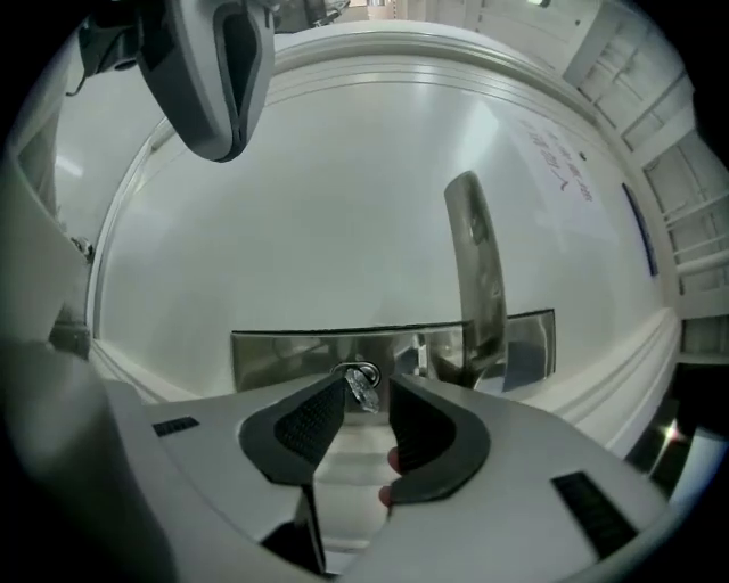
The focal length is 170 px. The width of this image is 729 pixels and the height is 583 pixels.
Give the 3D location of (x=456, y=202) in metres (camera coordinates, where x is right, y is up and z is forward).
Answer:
(0.052, 0.050, 0.086)

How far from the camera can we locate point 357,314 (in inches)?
5.57

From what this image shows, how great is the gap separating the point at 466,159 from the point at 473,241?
167 mm

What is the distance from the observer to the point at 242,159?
0.19 meters

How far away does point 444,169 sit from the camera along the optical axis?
15.9 cm

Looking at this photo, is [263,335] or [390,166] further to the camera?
[390,166]

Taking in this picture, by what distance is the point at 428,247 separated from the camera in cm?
14.7

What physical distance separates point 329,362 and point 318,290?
0.06 m

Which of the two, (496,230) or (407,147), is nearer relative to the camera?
(496,230)

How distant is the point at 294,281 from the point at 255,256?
5.5cm

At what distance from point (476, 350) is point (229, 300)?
0.699 ft

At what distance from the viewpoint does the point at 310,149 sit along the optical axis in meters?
0.18

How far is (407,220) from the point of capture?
153 mm

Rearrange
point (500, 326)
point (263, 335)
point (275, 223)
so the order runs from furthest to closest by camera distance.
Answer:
point (275, 223)
point (263, 335)
point (500, 326)

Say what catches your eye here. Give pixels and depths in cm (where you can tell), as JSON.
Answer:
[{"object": "key", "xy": [362, 386]}, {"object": "lock plate", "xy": [275, 356], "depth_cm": 13.6}, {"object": "door handle", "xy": [478, 268], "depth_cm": 7.6}]

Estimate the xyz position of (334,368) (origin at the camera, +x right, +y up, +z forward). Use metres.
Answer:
(-0.025, -0.063, 0.129)

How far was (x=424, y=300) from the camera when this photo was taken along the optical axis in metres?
0.14

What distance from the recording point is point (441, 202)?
0.503 feet
